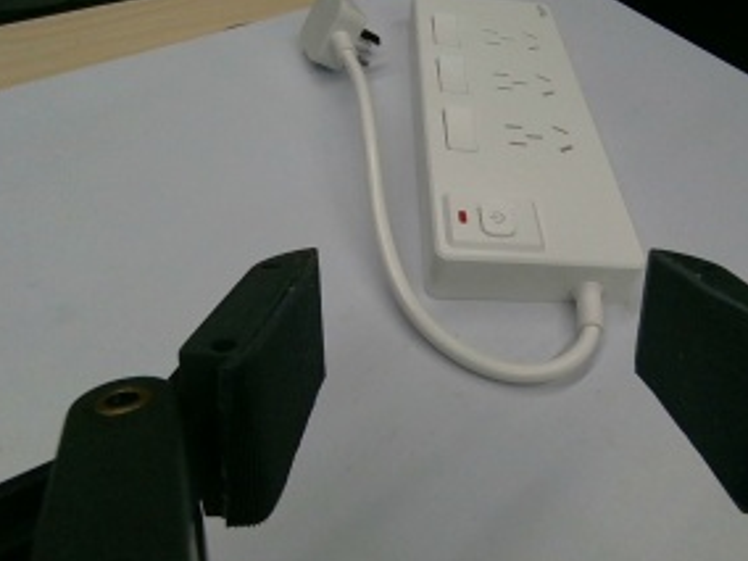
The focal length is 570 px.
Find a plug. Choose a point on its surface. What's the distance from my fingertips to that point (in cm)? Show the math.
Where the fingertips would meet: pixel (496, 297), depth ≈ 11.2 cm
Plug: pixel (335, 30), depth ≈ 29.2 cm
Forward = object depth − fingertip depth = 29.2 − 11.2 = 18.0 cm
Right of the fingertips ≈ -6.6 cm
Down from the fingertips ≈ -13.4 cm
Total distance = √(forward² + right² + down²) = √(18.0² + (-6.6)² + (-13.4)²) = 23.4 cm
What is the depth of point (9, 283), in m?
0.204
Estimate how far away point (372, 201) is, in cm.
23.4
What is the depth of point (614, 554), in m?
0.176
